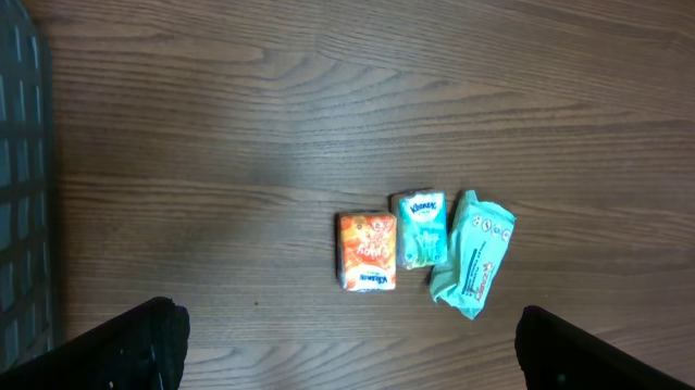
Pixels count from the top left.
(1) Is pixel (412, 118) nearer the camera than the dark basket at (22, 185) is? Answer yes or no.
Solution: no
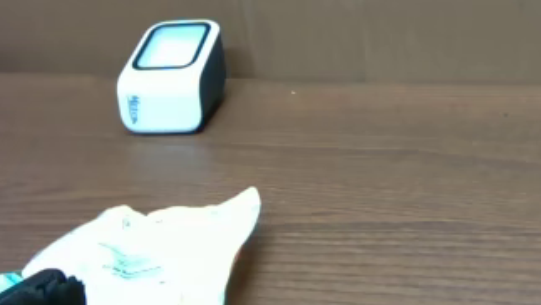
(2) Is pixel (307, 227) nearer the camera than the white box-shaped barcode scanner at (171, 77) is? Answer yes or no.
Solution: yes
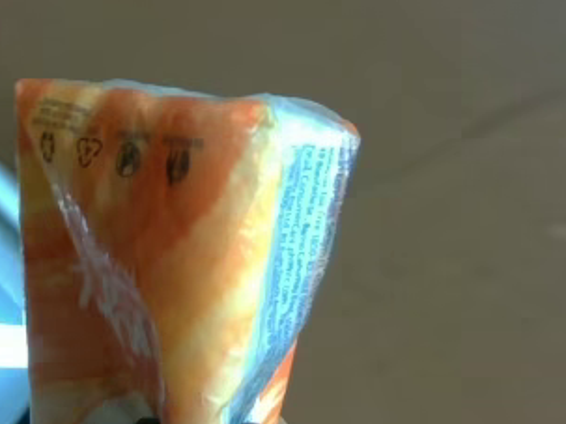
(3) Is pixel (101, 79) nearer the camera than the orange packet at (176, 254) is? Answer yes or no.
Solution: no
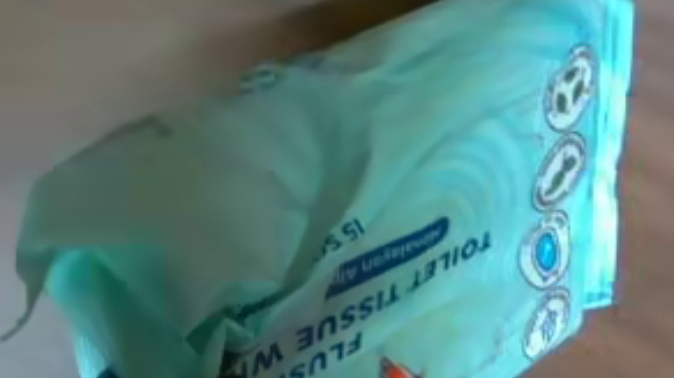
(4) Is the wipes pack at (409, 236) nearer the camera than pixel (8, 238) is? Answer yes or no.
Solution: yes
